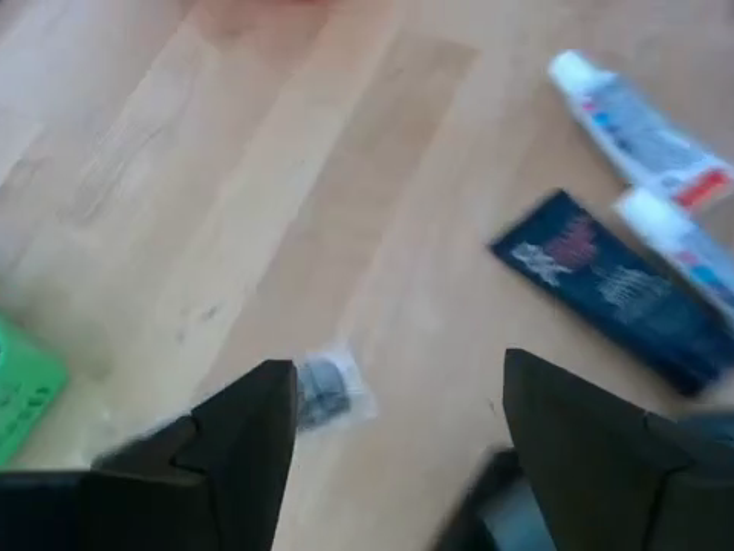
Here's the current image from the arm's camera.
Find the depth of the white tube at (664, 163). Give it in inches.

Approximately 8.4 inches.

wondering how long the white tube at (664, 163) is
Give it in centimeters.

Approximately 10.3 centimeters.

